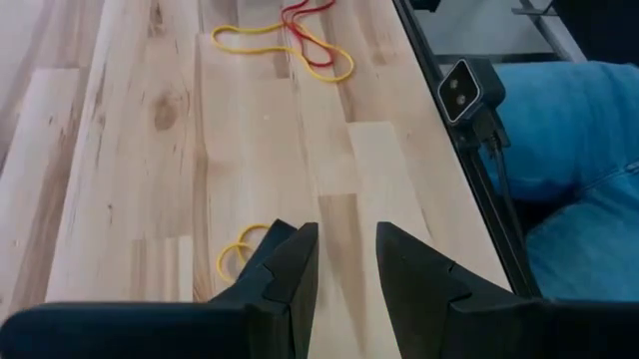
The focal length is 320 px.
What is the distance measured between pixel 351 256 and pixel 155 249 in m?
0.14

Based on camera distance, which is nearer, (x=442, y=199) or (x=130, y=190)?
(x=130, y=190)

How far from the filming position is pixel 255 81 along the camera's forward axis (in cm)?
30.1

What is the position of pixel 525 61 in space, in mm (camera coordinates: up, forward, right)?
(639, 1690, 1077)

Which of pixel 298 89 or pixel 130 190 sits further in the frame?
pixel 298 89

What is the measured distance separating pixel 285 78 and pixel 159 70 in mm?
114

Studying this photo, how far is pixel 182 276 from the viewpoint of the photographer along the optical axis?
0.22 meters

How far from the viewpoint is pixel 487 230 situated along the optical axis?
0.26 meters

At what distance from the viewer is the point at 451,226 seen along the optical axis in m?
0.26

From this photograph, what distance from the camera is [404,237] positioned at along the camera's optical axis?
9.1 cm

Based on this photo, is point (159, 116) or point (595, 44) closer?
point (159, 116)

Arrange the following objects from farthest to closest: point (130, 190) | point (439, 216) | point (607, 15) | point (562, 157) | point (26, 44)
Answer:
1. point (607, 15)
2. point (562, 157)
3. point (26, 44)
4. point (439, 216)
5. point (130, 190)

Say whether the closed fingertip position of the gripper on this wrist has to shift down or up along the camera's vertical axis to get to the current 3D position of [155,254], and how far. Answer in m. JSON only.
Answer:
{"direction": "down", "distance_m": 0.031}

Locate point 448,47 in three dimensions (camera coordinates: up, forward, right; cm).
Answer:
(68.1, 162.2, 64.2)

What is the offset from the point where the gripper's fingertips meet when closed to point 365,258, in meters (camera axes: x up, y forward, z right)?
(-0.037, 0.128, 0.022)

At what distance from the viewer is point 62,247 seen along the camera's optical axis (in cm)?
21.4

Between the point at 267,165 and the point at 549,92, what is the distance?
0.44 metres

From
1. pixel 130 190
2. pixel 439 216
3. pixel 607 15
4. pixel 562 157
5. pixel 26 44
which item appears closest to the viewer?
pixel 130 190

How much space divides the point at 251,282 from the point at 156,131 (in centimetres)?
24.1

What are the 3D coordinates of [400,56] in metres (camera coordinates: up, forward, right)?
(0.133, 0.341, 0.084)

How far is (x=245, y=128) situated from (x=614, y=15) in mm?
1976

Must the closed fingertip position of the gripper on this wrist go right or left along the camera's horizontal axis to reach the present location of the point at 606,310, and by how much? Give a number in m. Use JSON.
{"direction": "right", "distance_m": 0.021}

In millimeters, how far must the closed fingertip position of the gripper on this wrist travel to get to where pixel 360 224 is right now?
141

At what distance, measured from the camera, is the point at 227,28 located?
0.33m

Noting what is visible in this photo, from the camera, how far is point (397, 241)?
0.09 metres

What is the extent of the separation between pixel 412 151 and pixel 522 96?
299mm

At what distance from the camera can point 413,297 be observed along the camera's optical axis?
0.07 meters
